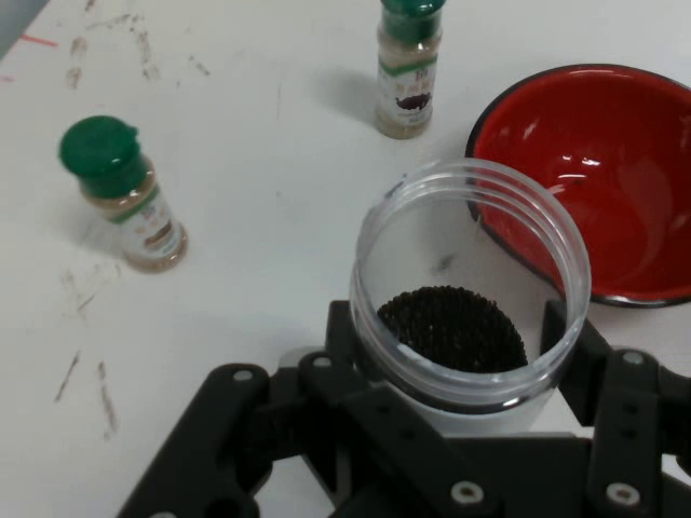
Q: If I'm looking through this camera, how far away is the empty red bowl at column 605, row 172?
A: 15.8 in
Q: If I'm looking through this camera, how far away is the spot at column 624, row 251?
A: 15.0 in
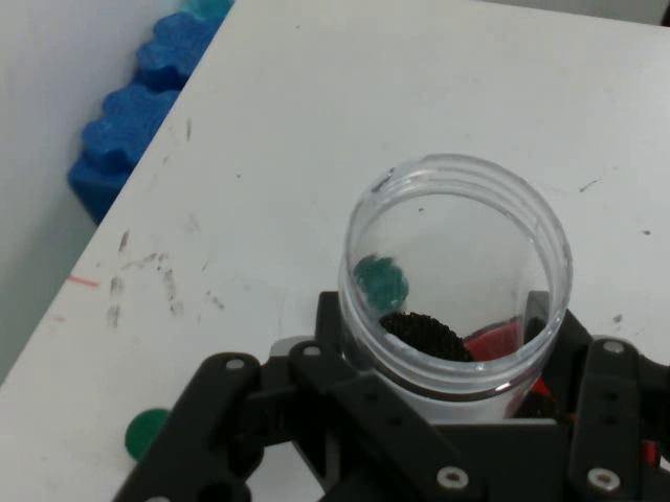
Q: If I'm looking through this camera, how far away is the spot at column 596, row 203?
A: 23.9 in
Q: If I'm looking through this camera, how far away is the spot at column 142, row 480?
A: 4.0 in
